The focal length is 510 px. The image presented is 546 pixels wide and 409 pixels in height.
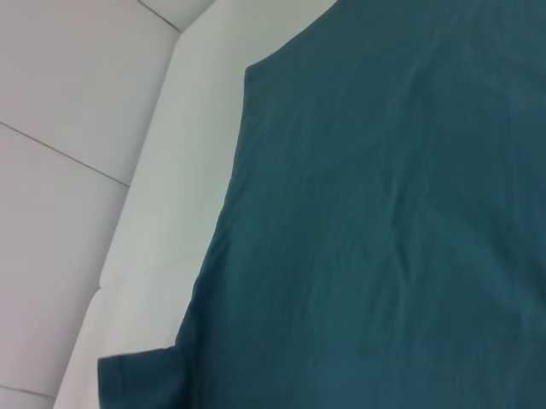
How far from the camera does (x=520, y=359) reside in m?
0.295

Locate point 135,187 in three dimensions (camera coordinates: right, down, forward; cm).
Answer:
(-26.4, -3.4, 95.4)

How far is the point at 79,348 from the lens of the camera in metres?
0.810

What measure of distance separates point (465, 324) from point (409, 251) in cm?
7.5

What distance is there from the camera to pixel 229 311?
0.534 metres

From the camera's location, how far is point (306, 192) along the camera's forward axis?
20.70 inches

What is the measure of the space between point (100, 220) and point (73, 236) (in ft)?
0.186

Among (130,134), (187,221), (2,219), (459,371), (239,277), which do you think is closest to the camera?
(459,371)

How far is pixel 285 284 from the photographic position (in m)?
0.487

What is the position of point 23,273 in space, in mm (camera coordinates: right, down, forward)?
(-407, 108, 833)

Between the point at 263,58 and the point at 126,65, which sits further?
the point at 126,65

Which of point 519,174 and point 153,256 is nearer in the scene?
point 519,174

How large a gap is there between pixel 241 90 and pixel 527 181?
508 millimetres

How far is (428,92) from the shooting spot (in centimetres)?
45.3

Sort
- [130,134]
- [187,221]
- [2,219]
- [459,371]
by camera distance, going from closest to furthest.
[459,371], [187,221], [2,219], [130,134]

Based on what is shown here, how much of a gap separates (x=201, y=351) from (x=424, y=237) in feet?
0.895

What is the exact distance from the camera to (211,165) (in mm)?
738

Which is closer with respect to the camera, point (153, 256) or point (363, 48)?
point (363, 48)

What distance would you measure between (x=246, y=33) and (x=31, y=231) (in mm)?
481

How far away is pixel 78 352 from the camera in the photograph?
0.809 m

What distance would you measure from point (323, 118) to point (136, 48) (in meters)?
0.650

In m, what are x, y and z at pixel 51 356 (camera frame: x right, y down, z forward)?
(-0.363, 0.241, 0.835)

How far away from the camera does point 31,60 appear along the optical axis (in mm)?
911
